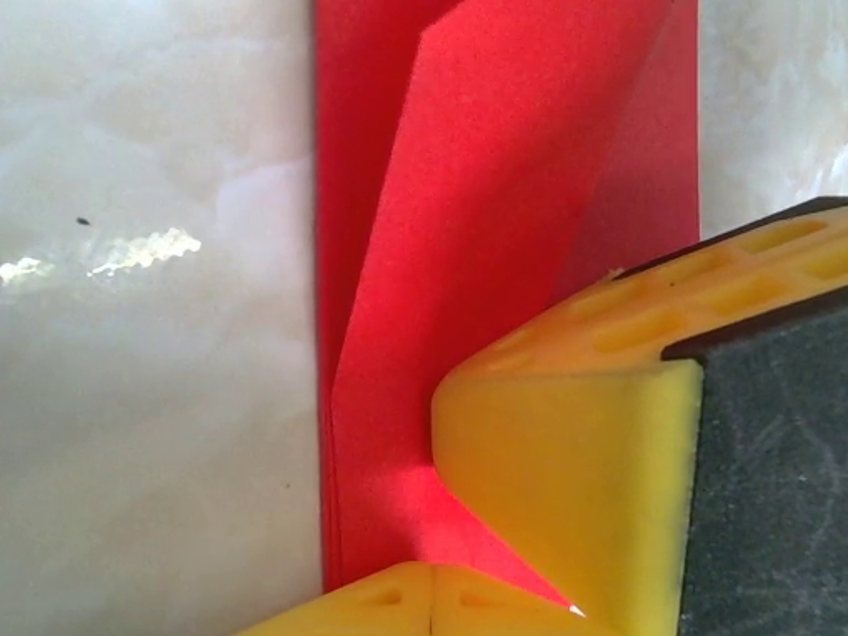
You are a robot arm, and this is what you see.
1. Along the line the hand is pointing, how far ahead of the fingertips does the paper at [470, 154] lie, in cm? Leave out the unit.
2.8
